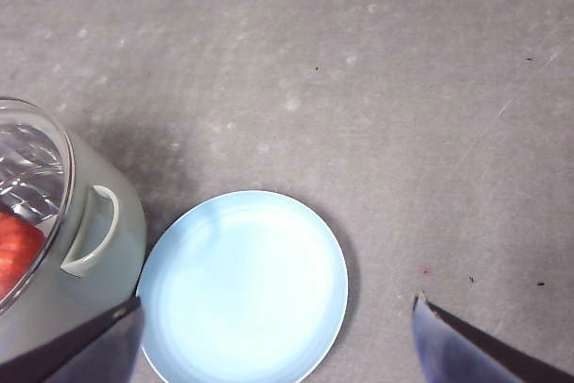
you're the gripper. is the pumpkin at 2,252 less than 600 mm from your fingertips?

Yes

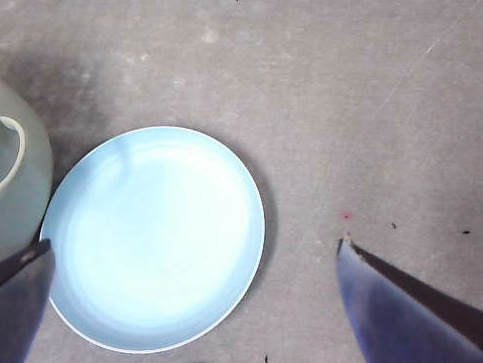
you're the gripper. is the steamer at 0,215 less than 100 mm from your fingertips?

No

